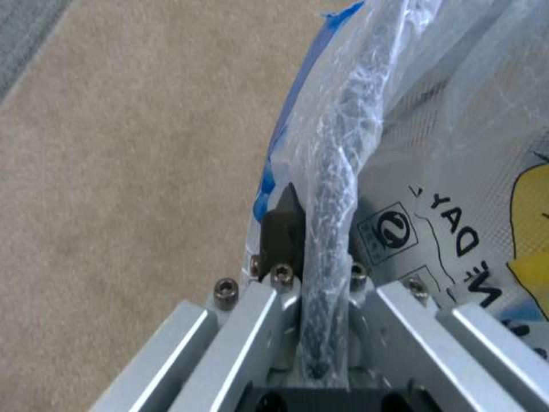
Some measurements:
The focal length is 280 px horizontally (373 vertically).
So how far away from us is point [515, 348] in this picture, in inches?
About 2.8 inches.
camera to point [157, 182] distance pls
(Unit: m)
About 0.441 meters.
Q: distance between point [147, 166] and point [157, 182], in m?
About 0.027 meters.
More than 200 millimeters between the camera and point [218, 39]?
Yep.
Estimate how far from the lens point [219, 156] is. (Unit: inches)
About 18.7 inches.
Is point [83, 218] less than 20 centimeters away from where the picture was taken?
Nope.
